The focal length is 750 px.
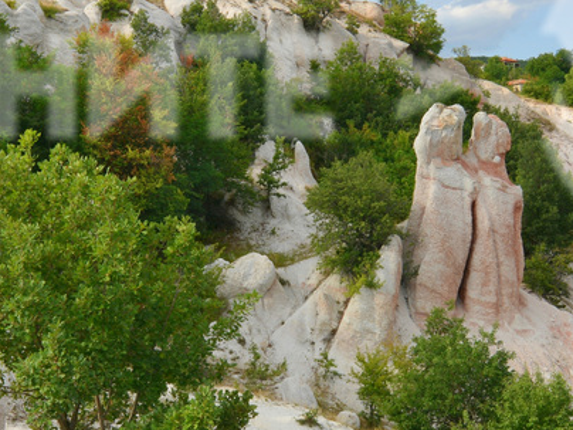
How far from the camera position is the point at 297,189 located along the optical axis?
1535 inches

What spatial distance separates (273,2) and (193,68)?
2304 cm

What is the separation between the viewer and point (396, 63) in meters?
58.6

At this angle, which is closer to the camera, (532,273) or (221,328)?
(221,328)

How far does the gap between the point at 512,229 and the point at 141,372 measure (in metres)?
24.1

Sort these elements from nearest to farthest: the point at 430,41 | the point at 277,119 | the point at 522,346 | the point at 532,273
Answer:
the point at 522,346 → the point at 532,273 → the point at 277,119 → the point at 430,41

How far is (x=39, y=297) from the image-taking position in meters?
8.02

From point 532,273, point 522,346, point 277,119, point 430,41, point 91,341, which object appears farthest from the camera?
point 430,41

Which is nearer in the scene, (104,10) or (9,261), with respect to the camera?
(9,261)

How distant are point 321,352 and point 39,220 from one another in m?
20.4

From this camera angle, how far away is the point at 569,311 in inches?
1411

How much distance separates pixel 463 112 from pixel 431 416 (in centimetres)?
1541

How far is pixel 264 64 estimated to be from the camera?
52069 mm

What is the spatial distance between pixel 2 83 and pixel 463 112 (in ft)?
64.2

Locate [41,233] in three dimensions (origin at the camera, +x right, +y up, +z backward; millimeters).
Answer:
(-3089, -231, -9188)

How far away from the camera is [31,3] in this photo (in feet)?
162

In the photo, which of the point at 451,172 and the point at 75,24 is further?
the point at 75,24

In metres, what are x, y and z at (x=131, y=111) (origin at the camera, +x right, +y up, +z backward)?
(-6.30, 4.18, -29.81)

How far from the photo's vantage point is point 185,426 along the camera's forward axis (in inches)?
309

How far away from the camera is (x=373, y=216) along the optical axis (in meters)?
29.3

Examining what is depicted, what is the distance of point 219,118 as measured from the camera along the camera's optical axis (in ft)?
116

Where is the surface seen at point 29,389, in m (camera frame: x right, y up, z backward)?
(-3.06, -2.07, -8.61)

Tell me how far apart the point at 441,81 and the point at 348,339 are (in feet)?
138
